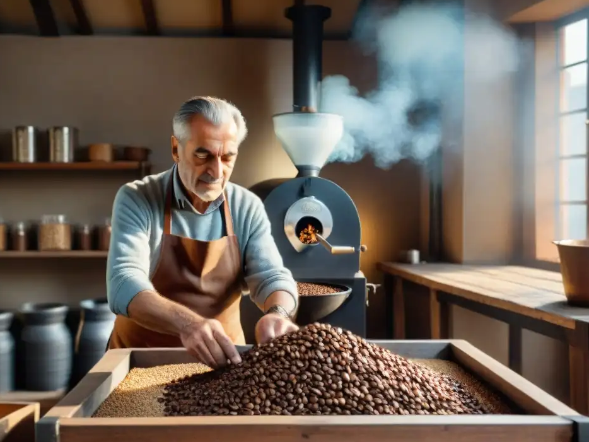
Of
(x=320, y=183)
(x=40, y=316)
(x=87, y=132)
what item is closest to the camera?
(x=320, y=183)

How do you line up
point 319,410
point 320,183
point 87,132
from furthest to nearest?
point 87,132, point 320,183, point 319,410

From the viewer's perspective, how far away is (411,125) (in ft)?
13.7

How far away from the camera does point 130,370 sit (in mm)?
1465

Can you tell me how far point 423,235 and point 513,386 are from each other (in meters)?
3.26

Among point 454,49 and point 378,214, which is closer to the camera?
point 454,49

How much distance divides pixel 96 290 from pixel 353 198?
2017mm

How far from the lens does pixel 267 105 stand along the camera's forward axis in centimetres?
440

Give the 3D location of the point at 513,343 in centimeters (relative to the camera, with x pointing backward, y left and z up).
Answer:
(-333, -122, -69)

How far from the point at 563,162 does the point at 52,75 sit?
353 centimetres

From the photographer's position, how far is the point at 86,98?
14.2 feet

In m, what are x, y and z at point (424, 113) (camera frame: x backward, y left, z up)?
(-4.08, -0.89, 0.74)

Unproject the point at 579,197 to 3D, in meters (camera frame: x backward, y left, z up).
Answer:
(-3.35, -1.60, 0.13)

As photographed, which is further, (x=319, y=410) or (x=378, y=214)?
(x=378, y=214)

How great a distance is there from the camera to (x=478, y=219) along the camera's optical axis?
3.73 m

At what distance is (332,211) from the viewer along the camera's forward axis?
10.1 ft

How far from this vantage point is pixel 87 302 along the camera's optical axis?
12.9 feet

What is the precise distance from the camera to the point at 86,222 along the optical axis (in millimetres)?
4303

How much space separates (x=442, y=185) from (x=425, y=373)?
2.91 metres

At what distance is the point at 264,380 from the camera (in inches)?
46.0

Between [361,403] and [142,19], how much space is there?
12.9ft

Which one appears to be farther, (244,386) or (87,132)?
(87,132)

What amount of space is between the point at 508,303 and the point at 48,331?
2.74 metres
